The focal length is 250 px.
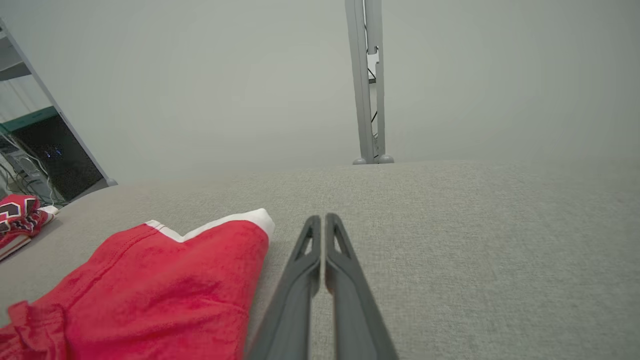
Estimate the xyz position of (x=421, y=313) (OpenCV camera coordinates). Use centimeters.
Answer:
(7.1, 7.9, 17.1)

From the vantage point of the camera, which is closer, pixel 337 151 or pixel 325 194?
pixel 325 194

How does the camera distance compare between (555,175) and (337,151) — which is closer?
(555,175)

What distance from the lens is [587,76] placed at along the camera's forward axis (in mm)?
470

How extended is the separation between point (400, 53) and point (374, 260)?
503 mm

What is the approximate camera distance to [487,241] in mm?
213

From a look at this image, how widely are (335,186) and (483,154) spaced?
48.6 cm

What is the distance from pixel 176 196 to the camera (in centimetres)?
40.4

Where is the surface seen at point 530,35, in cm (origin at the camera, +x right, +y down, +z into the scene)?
(41.3, -32.3, 45.8)

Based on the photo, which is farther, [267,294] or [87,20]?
[87,20]

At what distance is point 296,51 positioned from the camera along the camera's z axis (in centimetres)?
56.4

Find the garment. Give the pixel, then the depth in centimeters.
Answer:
[160,290], 16.6 centimeters

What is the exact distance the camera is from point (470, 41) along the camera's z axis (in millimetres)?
488

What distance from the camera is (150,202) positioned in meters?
0.402

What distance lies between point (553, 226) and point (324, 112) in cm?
52.7

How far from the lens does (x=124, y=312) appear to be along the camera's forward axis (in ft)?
0.532

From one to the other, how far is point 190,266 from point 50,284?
243 millimetres

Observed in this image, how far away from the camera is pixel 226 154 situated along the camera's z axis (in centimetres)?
77.1
